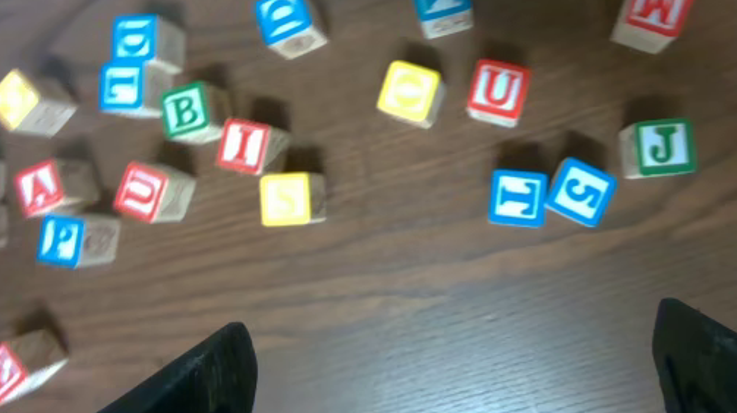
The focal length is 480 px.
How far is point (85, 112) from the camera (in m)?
0.337
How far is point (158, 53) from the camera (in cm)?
30.4
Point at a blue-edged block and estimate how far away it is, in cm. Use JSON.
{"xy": [582, 185], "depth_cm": 26.2}
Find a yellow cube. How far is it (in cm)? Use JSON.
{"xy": [412, 88], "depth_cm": 27.7}
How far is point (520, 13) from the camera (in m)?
0.302
